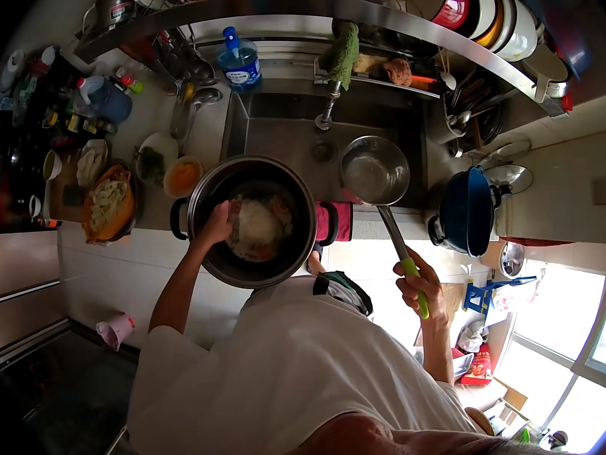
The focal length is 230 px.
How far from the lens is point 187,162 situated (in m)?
0.578

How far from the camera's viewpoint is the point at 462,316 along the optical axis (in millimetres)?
1506

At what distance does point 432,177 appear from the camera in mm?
705

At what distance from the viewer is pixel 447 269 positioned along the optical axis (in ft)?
5.138

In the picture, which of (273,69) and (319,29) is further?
(273,69)

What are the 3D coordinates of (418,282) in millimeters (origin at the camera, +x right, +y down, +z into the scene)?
(191, 93, 348)

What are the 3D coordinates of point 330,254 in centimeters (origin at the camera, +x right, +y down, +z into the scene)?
(17.4, 17.4, 148.8)

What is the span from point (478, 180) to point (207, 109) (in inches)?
33.28

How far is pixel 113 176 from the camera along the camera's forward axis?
57.1cm

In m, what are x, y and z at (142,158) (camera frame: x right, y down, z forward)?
(-0.533, -0.219, 0.608)

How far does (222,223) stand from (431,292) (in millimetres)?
441

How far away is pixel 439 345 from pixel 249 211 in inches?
21.33

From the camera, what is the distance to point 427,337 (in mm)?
361

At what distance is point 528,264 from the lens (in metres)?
1.173

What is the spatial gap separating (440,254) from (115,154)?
204.6 cm

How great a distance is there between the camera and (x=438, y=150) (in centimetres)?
69.0

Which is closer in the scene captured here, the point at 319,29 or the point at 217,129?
the point at 319,29

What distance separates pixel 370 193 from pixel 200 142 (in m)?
0.520

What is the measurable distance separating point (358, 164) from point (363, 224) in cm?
22.3

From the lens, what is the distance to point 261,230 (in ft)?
1.963
